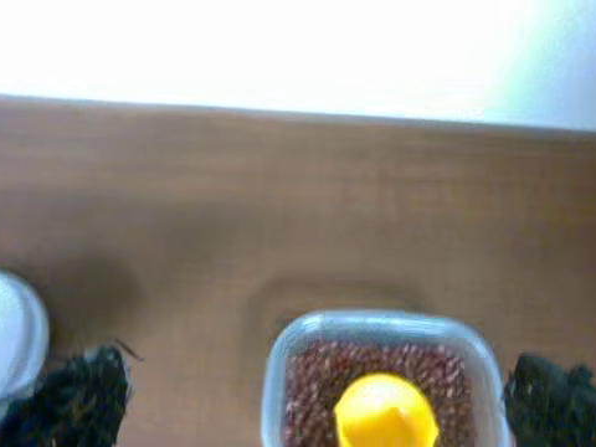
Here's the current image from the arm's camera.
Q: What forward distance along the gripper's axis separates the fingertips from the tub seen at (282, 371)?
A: 5.5 in
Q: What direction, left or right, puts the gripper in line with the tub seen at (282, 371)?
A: left
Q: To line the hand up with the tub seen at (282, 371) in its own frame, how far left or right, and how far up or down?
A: 1.1 in to the left and 5.5 in down
